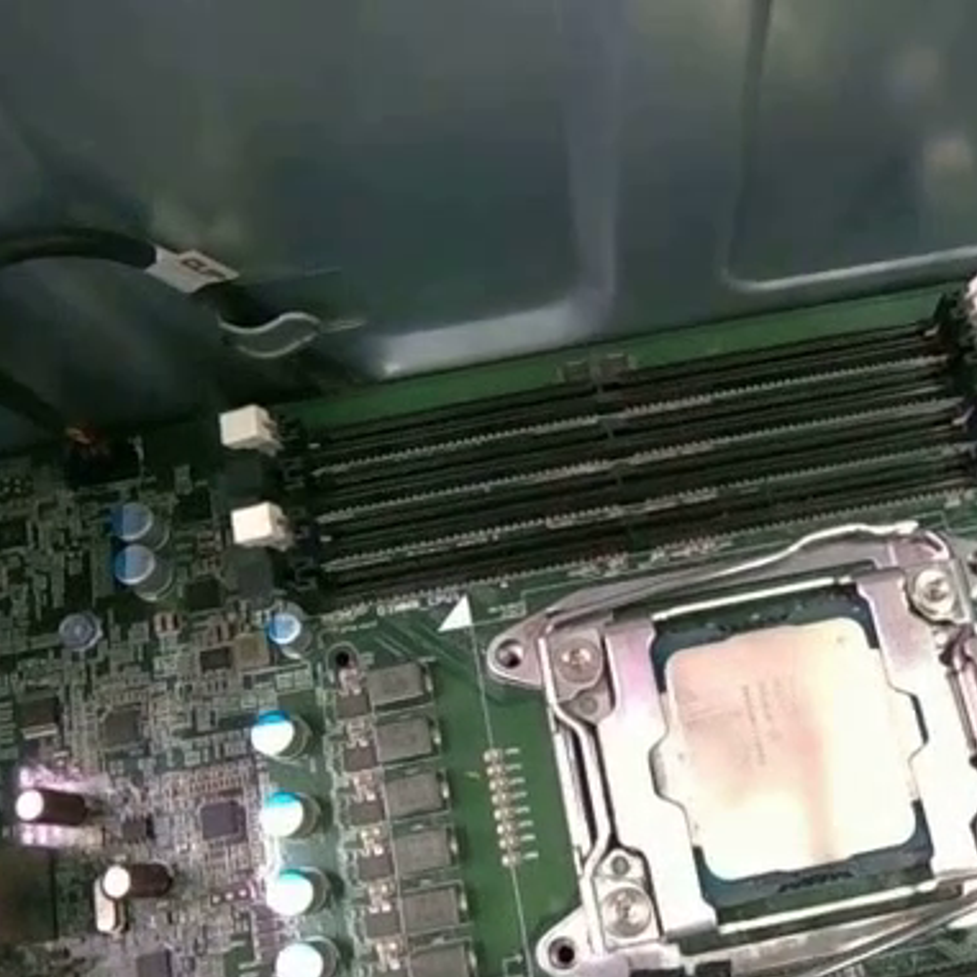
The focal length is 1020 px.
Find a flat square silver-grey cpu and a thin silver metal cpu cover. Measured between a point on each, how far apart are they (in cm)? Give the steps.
Flat square silver-grey cpu: pixel (796, 737), depth ≈ 18.5 cm
Thin silver metal cpu cover: pixel (606, 737), depth ≈ 18.7 cm
Gap across the image ≈ 3.4 cm
Depth gap = 18.7 - 18.5 = 0.2 cm
Total distance = √(gap across the image² + depth gap²) = √(3.4² + 0.2²) = 3.4 cm
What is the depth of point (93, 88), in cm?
13.5
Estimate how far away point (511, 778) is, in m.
0.191
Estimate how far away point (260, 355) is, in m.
0.195
